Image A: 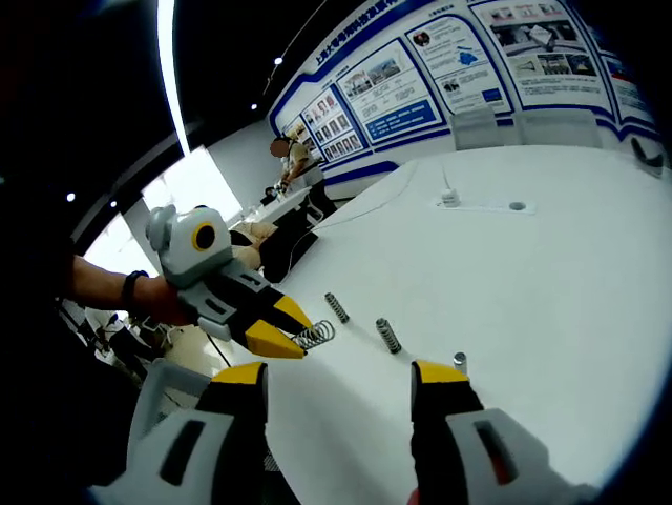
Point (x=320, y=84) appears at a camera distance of 241 cm.
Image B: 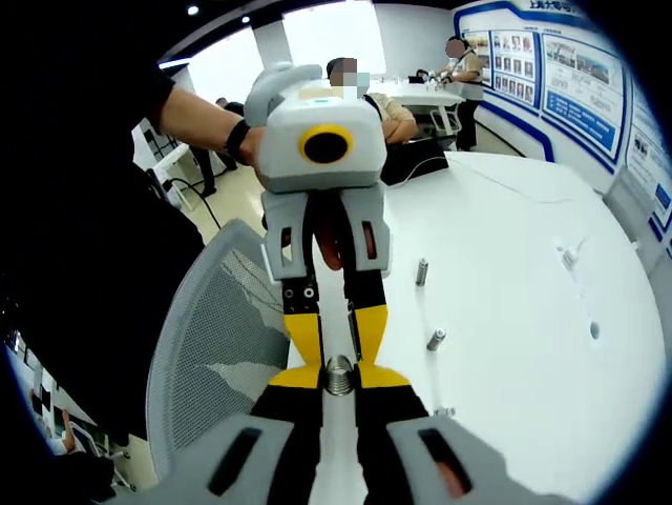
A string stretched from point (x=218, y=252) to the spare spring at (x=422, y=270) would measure 31 cm.
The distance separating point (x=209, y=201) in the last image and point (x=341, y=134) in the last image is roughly 304 cm.
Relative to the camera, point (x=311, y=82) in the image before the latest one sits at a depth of 248 cm.
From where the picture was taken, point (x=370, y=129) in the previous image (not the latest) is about 249 cm away.
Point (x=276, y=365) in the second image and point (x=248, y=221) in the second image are 188 cm apart.
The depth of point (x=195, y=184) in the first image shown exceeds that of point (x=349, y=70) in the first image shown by 166 cm.
